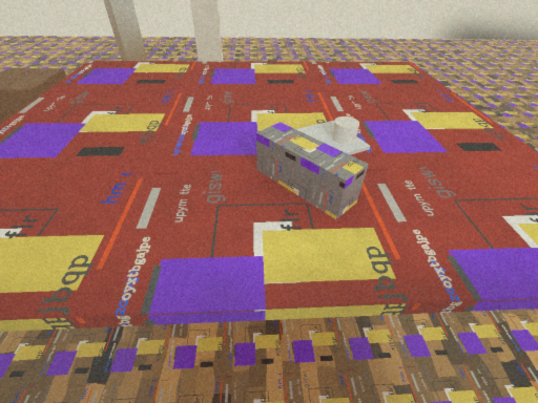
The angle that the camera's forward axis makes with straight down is 48 deg.
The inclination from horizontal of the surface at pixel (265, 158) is 90 deg.
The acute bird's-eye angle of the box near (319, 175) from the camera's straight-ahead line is 45 deg.
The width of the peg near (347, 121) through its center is 4.9 centimetres.
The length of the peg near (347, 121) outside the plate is 3.6 centimetres.
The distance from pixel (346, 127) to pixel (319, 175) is 19.3 centimetres.
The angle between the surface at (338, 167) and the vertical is 90 deg.
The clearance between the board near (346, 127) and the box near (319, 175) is 5.8 centimetres.
